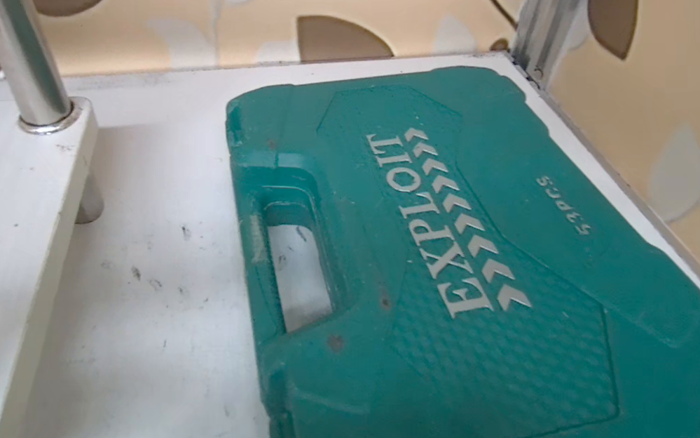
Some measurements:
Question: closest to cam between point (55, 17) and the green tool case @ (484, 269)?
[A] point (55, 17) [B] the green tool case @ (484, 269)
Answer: [B]

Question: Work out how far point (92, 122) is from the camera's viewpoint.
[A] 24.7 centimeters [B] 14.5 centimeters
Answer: [A]

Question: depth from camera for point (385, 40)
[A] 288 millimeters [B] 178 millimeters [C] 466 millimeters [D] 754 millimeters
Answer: [C]

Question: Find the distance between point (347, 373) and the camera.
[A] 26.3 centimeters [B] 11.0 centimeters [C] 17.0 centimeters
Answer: [C]

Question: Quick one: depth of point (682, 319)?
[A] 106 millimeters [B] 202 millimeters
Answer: [B]

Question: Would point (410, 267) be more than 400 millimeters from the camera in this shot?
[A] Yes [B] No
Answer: [B]

